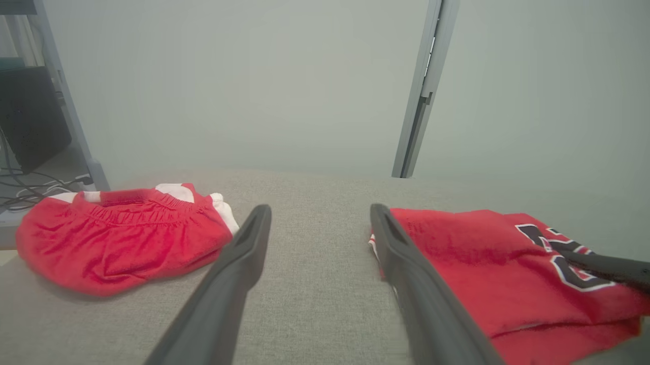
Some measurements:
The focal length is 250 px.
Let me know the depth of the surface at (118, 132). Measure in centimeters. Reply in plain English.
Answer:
The range from the camera to the surface at (118, 132) is 72.0 centimeters.
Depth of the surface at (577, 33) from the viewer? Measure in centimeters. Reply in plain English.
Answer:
The distance between the lens and the surface at (577, 33) is 58.9 centimeters.
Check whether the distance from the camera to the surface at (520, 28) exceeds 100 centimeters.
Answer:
No.
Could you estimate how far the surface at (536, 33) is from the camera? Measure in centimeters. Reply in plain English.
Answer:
The surface at (536, 33) lies at roughly 59.5 centimeters from the camera.
